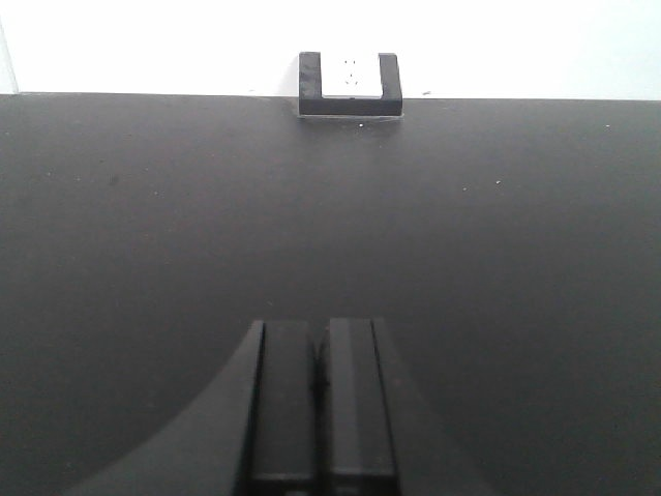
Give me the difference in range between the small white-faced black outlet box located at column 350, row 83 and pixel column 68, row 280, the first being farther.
Approximately 13.4 inches
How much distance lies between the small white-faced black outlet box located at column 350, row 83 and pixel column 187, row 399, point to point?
Approximately 21.4 inches
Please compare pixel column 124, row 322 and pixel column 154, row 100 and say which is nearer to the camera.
Pixel column 124, row 322
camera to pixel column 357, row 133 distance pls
Approximately 26.2 inches
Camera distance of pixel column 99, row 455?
Approximately 10.4 inches
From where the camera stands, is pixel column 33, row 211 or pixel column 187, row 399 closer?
Pixel column 187, row 399
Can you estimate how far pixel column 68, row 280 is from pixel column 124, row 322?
Approximately 2.8 inches
